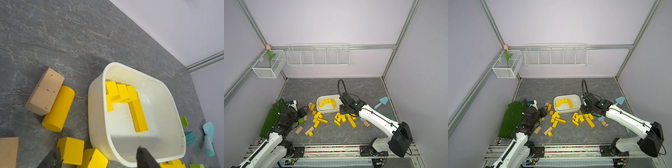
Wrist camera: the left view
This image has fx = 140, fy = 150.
**Question:** Estimate how much forward motion is left before the fingertips come level with the yellow cylinder at pixel (59, 108). Measure in cm.
**Answer:** 10 cm.

**Question:** Relative to the hand, does the yellow cylinder at pixel (59, 108) fall on the left or right?
**Answer:** Left.

